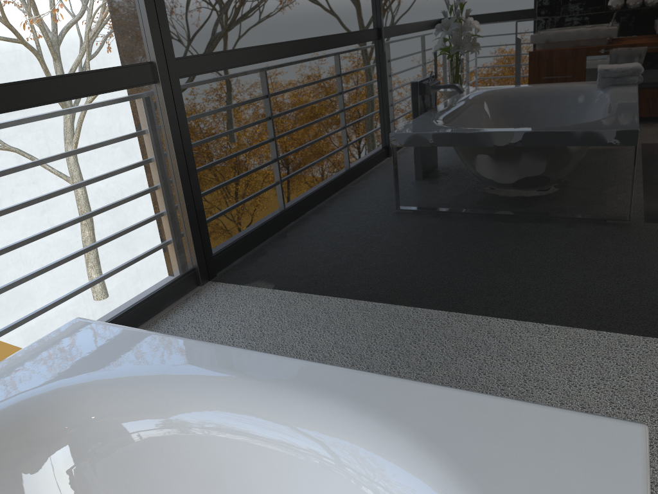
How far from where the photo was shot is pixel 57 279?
3.66 m

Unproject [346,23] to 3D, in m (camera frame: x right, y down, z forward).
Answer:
(0.06, -0.80, 2.10)

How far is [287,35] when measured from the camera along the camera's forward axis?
222 cm

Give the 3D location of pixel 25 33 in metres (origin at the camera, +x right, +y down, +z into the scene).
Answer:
(-1.97, -1.35, 3.70)

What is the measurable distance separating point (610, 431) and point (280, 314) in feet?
5.61

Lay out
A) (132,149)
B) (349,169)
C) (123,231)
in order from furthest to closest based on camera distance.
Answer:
1. (123,231)
2. (132,149)
3. (349,169)

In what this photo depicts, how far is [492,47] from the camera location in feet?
6.25

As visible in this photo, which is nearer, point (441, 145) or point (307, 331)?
point (441, 145)

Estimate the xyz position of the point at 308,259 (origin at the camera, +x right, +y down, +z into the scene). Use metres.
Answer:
(-0.09, 0.08, 2.57)

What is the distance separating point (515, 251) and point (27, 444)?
1.67 meters

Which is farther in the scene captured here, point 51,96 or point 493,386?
point 51,96

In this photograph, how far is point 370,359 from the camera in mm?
2082

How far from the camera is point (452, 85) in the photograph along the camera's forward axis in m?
2.01

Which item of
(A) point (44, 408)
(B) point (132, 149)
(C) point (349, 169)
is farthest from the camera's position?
(B) point (132, 149)

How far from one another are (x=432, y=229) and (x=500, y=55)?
0.69 meters

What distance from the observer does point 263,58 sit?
2.30 meters

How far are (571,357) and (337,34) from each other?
1.43m

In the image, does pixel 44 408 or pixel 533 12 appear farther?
pixel 533 12

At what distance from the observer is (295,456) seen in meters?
1.03

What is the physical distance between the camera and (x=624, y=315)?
2034 mm

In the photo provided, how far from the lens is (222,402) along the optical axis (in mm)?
1126

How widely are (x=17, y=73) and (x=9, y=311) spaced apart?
4.80 ft

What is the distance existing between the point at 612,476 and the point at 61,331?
125cm
